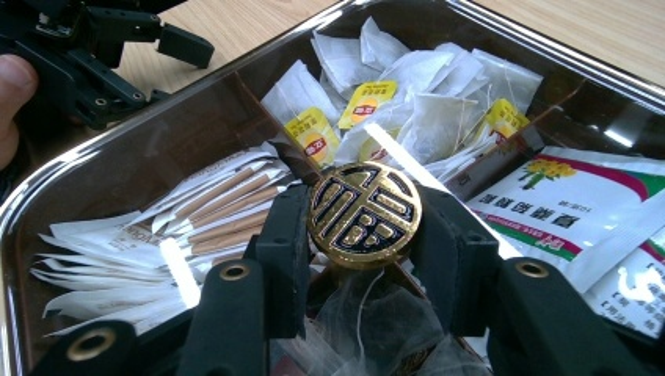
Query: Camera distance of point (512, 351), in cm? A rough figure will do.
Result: Approximately 6 centimeters.
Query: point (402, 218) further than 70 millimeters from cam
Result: Yep
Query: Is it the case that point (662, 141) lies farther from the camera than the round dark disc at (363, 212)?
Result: Yep
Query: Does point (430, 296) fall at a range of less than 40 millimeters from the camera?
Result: Nope
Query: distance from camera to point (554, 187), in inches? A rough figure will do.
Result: It's 6 inches away.
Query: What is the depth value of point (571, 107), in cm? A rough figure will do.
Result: Roughly 16 centimeters from the viewpoint.
